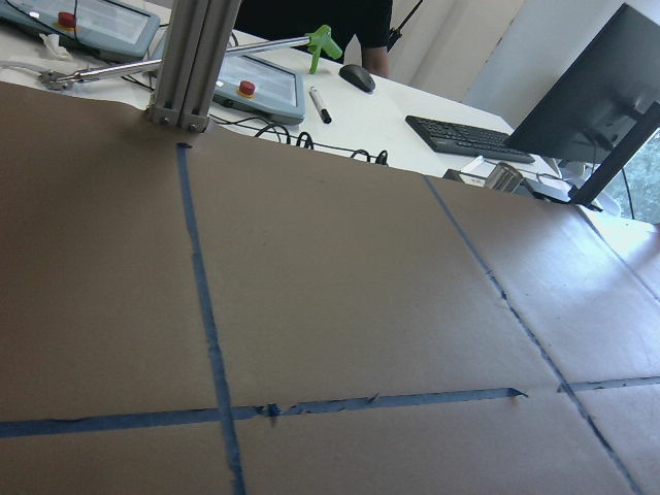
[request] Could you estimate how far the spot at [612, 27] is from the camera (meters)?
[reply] 0.833 meters
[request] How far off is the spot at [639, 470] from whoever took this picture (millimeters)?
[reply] 493 millimeters
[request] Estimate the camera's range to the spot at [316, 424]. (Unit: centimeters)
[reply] 37.5 centimeters
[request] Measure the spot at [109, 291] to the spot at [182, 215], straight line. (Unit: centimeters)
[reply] 12.3 centimeters
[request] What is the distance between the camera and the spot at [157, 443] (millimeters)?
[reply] 316 millimeters
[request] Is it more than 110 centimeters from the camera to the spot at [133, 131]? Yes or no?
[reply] No
